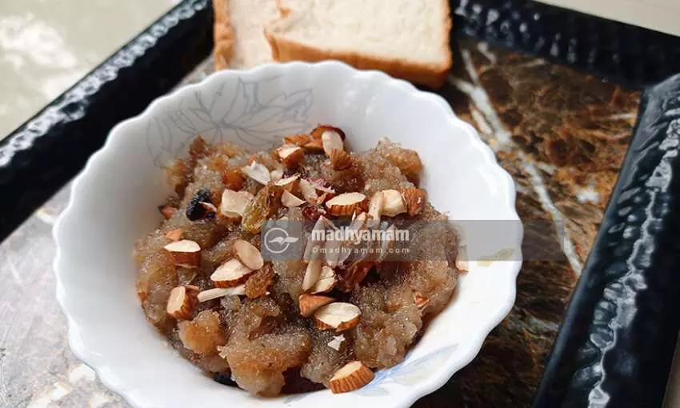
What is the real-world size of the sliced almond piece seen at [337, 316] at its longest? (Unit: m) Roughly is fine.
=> Probably 0.01 m.
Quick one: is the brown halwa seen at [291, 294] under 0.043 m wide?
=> No.
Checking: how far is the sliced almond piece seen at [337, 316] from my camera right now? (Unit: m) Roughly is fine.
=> Maybe 0.21 m.
